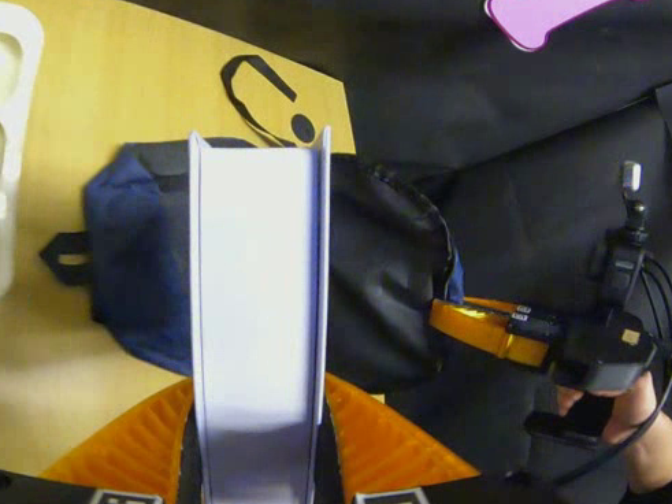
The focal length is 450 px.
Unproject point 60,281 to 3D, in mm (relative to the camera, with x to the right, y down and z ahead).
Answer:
(-272, 42, 377)

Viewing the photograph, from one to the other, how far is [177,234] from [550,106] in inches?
31.87

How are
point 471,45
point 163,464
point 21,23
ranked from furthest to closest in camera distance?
point 471,45 → point 21,23 → point 163,464

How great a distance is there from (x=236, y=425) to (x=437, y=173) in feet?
3.102

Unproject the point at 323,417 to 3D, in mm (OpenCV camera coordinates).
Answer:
(-2, 55, 120)

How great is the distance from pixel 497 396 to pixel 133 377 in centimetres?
75.9

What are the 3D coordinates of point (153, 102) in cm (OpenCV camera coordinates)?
(-23.1, -21.7, 49.5)

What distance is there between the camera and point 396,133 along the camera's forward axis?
916 mm

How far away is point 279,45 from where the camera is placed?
644 mm

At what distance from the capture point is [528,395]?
82.5 cm

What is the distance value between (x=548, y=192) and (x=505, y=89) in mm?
259

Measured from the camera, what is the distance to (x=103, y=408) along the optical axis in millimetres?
398

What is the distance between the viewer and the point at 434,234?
367 mm

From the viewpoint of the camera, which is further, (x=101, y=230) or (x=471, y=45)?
(x=471, y=45)

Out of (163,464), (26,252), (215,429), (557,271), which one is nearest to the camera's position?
(163,464)

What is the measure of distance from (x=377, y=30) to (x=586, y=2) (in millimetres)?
353

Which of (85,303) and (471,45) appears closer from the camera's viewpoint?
(85,303)

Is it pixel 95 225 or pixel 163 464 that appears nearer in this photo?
pixel 163 464

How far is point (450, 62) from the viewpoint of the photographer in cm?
70.7

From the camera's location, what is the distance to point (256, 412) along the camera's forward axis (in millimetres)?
119

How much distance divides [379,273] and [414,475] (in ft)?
0.944

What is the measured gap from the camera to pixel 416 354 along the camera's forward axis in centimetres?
39.5

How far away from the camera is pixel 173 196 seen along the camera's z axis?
47.9 cm
